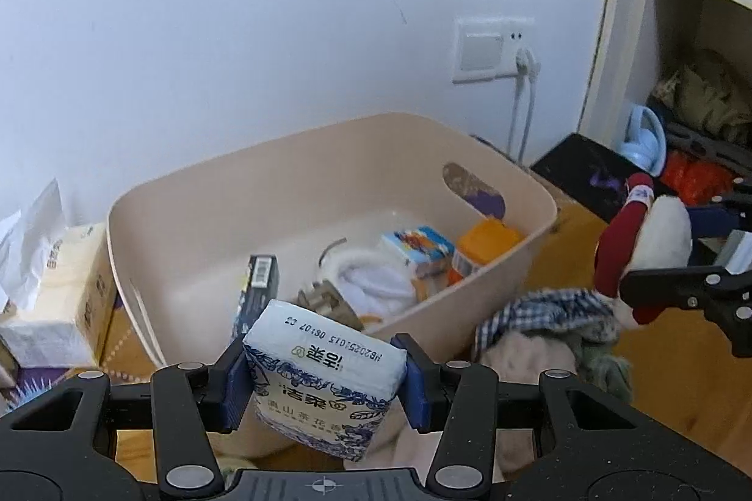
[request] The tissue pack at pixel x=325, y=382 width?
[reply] Looks like 43 millimetres.
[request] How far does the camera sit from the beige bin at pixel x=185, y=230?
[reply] Maybe 370 millimetres.
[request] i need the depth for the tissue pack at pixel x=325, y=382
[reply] It's roughly 118 millimetres from the lens.
